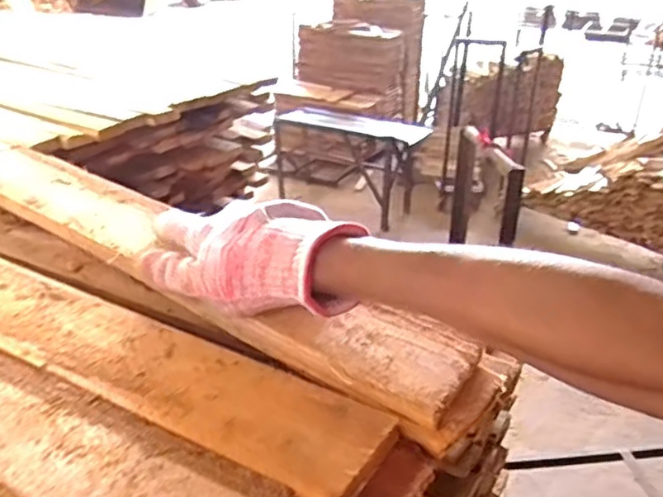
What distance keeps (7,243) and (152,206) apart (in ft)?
0.394

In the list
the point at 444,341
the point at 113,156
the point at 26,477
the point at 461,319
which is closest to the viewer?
the point at 26,477

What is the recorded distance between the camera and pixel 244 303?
398 mm

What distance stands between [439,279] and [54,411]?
0.214 m

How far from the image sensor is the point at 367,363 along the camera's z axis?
0.371 meters

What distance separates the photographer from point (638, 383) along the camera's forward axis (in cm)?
30.5

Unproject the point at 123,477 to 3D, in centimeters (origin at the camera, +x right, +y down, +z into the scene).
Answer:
(-9.7, 10.7, 30.4)

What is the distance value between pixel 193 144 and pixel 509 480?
7.082ft

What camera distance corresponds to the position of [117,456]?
316 millimetres

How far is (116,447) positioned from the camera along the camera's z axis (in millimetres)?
321

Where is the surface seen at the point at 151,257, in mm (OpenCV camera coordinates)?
(-119, 6, 431)

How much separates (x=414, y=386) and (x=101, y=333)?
0.197 meters

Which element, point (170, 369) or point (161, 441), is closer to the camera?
point (161, 441)

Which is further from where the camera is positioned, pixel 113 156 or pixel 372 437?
pixel 113 156

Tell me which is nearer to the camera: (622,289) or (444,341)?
(622,289)

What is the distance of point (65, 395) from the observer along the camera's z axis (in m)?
0.352

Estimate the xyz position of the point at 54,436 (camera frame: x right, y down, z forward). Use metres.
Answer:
(-0.137, 0.093, 0.325)

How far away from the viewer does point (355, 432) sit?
0.337m

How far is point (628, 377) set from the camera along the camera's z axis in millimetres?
306

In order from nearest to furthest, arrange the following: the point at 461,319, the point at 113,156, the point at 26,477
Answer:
1. the point at 26,477
2. the point at 461,319
3. the point at 113,156

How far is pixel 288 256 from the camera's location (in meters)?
0.375

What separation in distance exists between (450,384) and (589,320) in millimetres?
85

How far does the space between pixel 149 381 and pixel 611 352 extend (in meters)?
0.247
